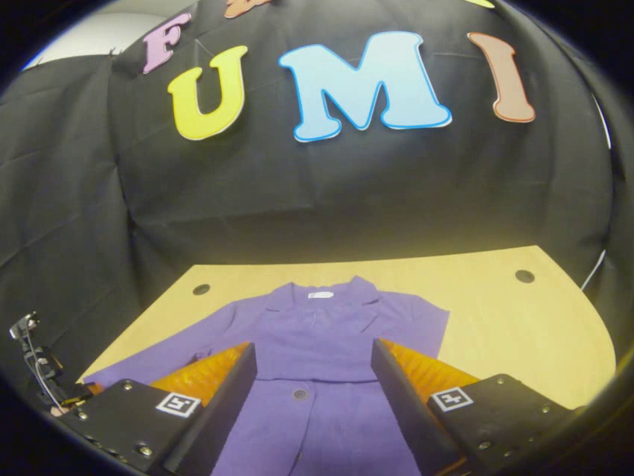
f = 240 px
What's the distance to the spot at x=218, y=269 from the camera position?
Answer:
approximately 26.6 inches
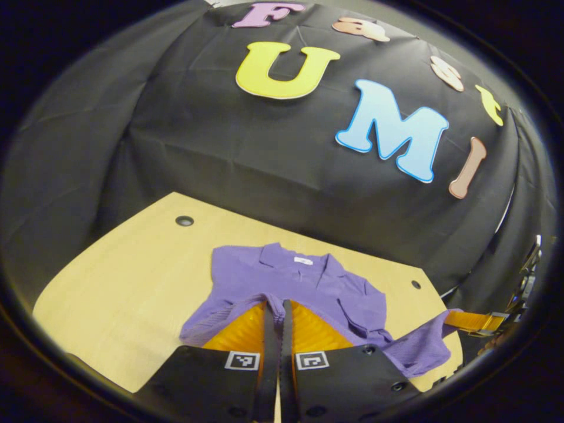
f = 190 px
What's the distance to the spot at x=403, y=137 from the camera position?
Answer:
approximately 18.4 inches
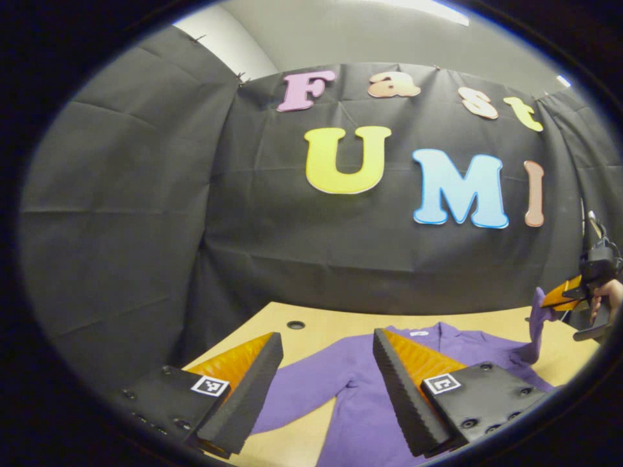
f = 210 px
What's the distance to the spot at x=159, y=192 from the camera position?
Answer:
approximately 25.9 inches
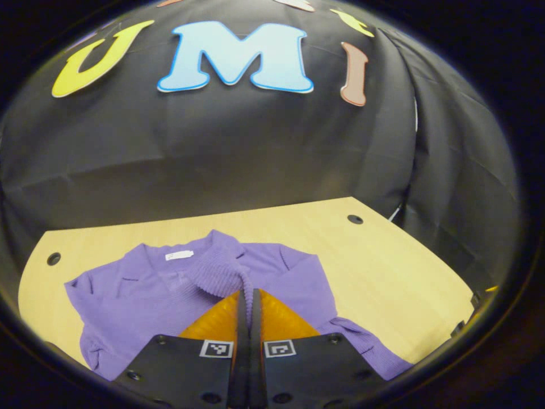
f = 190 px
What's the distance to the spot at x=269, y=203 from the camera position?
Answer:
approximately 21.4 inches
